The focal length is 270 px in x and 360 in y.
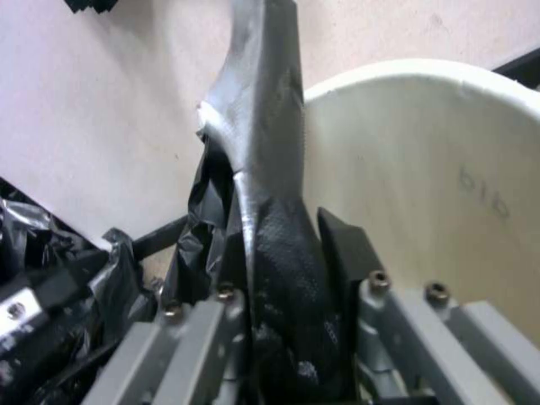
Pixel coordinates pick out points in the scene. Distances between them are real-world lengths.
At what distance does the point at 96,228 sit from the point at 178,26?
19.36 inches

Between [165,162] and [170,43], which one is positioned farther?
[165,162]

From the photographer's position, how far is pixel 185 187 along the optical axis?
0.61 m

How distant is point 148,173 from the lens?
1.910 feet

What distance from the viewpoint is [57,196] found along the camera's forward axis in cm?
61.8

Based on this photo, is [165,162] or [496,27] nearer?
[496,27]

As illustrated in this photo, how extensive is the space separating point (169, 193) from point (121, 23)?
290 millimetres

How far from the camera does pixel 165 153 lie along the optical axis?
550 mm

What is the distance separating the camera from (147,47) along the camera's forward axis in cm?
41.5

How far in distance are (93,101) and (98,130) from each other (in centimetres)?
5.0

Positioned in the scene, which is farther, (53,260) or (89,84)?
(53,260)

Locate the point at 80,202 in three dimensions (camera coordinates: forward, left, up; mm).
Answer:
(631, 441, 3)

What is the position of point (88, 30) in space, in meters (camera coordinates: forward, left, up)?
(0.397, 0.266, 0.191)

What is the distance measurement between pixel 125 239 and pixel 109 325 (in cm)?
16.3

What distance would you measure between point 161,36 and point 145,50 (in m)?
0.03

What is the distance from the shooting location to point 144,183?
599 mm

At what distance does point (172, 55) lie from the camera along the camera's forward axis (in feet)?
1.40

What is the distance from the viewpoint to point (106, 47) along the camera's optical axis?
413 mm

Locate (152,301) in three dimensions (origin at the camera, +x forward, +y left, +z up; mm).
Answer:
(599, 258, -160)

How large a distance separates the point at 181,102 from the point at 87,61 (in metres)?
0.15

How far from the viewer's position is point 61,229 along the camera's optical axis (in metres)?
0.67
